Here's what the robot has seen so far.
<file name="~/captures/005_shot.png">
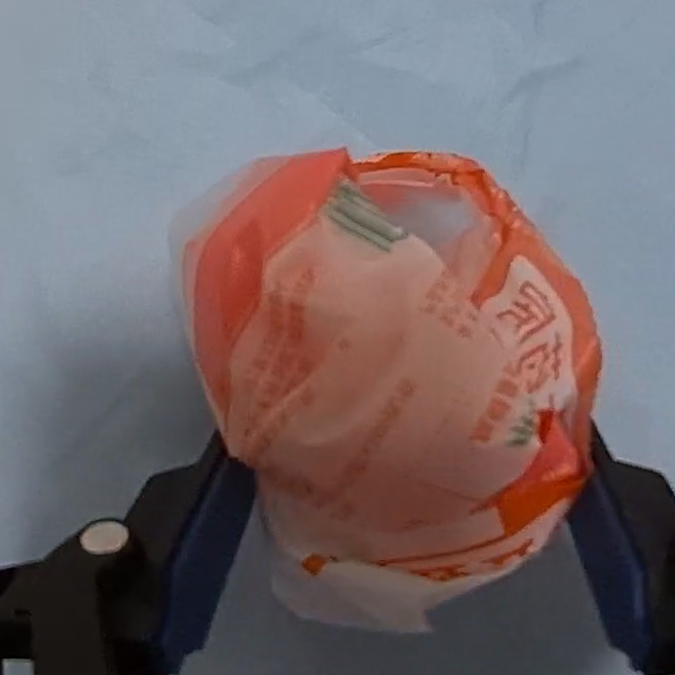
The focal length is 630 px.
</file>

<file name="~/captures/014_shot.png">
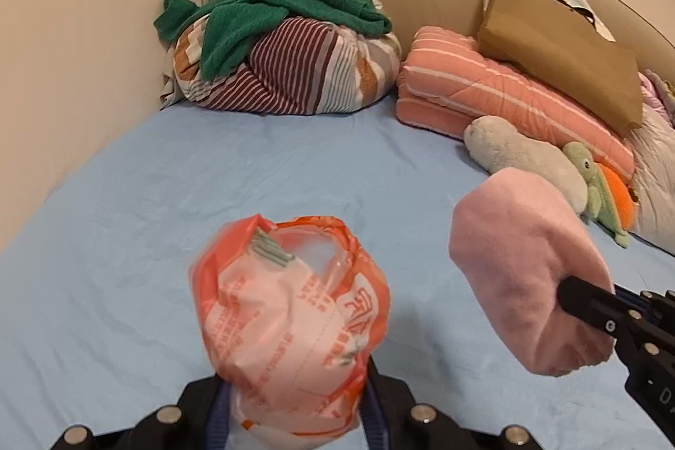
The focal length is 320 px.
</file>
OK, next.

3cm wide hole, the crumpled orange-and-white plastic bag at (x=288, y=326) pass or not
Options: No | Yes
No
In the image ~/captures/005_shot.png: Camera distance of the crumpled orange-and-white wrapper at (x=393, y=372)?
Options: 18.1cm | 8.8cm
8.8cm
